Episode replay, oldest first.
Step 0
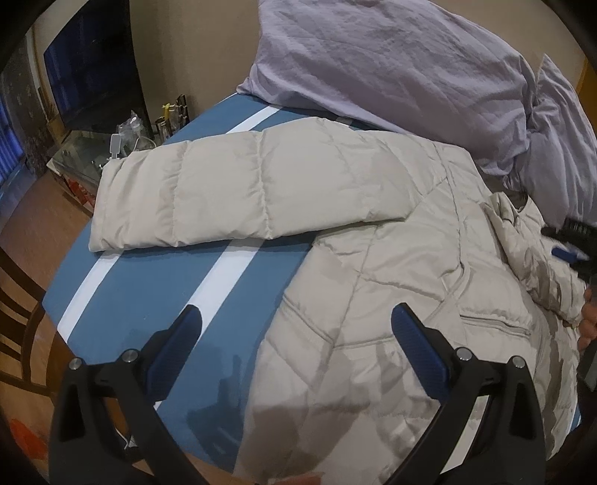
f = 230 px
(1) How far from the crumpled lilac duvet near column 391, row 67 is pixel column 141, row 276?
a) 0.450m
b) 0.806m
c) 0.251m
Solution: a
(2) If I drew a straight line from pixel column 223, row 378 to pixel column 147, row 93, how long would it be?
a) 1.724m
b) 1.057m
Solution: b
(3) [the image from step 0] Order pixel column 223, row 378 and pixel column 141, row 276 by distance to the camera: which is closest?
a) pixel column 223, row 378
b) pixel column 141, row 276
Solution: a
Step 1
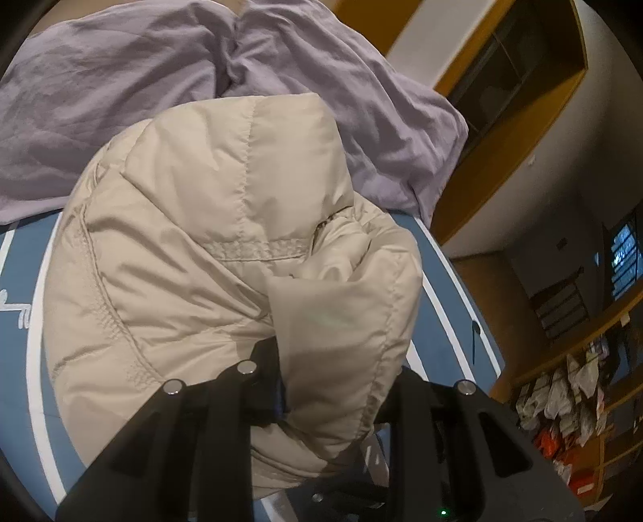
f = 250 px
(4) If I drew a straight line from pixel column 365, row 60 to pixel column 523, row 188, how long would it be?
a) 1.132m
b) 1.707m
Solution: b
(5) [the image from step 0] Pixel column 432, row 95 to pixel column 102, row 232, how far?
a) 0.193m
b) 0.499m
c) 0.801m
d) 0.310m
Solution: b
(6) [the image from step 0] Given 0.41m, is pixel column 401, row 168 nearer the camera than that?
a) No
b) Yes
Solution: b
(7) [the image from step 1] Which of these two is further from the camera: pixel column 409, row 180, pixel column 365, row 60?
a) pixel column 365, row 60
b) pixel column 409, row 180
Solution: b
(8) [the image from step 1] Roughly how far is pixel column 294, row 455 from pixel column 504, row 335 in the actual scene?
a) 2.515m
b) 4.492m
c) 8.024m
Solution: a
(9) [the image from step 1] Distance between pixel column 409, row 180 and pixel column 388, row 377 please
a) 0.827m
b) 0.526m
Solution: b
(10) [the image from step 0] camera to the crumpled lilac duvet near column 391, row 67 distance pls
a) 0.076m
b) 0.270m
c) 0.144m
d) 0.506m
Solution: b
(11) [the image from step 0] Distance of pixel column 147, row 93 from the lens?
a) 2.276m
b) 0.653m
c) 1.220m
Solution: b
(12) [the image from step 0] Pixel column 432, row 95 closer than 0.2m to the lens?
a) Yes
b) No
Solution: b
